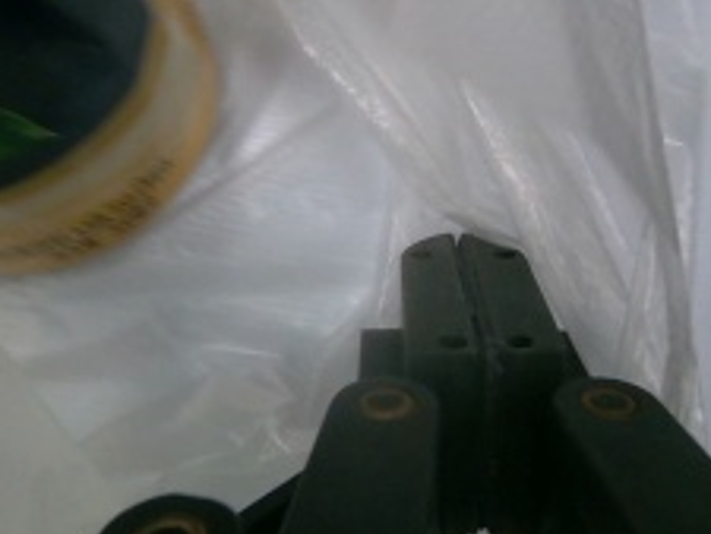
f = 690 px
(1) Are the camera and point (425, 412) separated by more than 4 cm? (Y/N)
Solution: Y
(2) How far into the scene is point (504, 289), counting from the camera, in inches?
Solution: Around 3.7 in
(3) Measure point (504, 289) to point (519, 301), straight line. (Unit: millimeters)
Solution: Around 4 mm
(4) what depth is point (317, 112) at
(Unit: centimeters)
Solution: Around 14.2 cm
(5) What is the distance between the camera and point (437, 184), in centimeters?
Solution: Around 13.9 cm
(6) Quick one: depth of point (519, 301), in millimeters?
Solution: Around 92 mm
